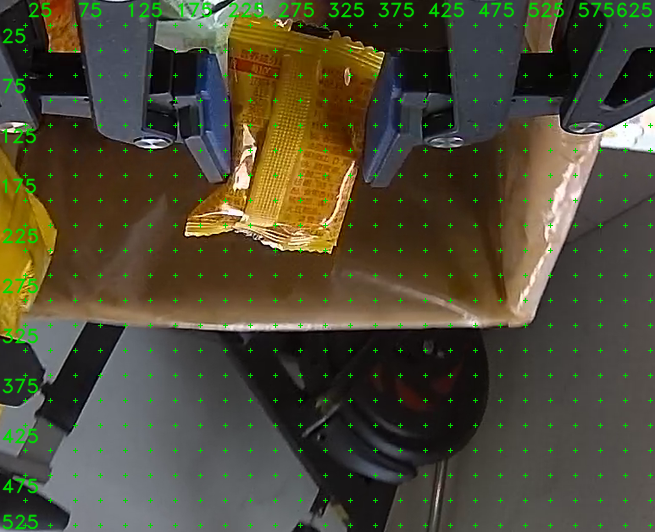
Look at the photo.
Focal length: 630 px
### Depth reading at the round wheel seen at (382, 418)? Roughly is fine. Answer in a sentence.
The camera sees the round wheel seen at (382, 418) at a depth of 114 cm.

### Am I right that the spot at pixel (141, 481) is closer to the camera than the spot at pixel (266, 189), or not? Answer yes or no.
no

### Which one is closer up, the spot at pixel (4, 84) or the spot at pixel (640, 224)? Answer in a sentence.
In the comparison between the spot at pixel (4, 84) and the spot at pixel (640, 224), the closer to the camera is the spot at pixel (4, 84).

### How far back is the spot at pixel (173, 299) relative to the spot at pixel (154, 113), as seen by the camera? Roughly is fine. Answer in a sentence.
Depth-wise, the spot at pixel (173, 299) exceeds the spot at pixel (154, 113) by 18 cm.

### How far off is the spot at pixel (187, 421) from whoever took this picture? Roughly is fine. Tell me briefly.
The depth of the spot at pixel (187, 421) is 126 cm.

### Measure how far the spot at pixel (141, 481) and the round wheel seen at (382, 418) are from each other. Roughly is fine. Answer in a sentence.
The distance from the spot at pixel (141, 481) to the round wheel seen at (382, 418) is 48 cm.

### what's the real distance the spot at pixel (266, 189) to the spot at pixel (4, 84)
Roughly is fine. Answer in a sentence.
Between the spot at pixel (266, 189) and the spot at pixel (4, 84), the distance is 6 cm.

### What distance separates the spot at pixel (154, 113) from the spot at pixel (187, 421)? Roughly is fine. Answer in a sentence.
From the spot at pixel (154, 113) to the spot at pixel (187, 421) it is 123 cm.

